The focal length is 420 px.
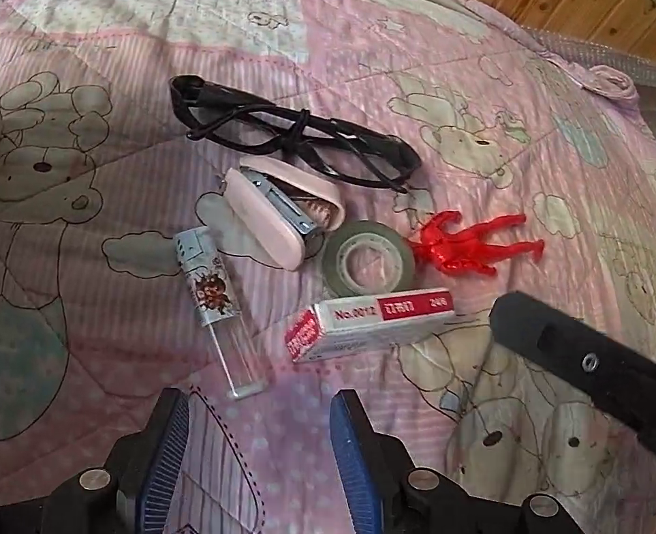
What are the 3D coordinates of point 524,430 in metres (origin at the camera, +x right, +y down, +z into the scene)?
(0.121, 0.093, 0.217)

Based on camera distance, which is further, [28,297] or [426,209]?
[426,209]

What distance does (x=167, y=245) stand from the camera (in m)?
0.19

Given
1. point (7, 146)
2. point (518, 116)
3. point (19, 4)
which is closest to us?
point (7, 146)

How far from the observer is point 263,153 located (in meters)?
0.21

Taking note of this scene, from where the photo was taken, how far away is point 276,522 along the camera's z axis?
0.15 m

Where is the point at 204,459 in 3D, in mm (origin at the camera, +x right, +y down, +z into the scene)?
(-49, 80, 155)

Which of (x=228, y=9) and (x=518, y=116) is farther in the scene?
(x=518, y=116)

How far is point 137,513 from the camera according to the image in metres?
0.06

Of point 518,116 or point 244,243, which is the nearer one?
point 244,243

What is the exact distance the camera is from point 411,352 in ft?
0.70

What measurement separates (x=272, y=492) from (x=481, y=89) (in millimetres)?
387

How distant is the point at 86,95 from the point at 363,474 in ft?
0.82

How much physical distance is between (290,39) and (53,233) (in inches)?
9.21

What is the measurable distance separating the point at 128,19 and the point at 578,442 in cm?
44.3

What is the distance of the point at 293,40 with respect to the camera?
300mm

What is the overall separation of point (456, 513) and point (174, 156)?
212 mm

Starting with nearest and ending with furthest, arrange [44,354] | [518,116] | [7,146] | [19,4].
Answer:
1. [44,354]
2. [7,146]
3. [19,4]
4. [518,116]

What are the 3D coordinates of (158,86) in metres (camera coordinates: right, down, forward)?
(-0.103, -0.117, 0.232)

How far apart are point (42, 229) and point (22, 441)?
10.2cm

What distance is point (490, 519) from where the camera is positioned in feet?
0.24

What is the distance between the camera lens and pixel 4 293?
0.15 meters

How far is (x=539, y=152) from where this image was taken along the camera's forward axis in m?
0.36
